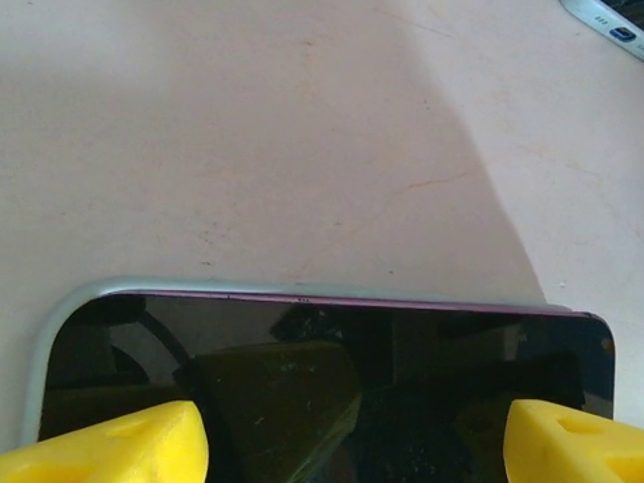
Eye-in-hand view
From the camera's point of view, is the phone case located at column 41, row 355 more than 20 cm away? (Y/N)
N
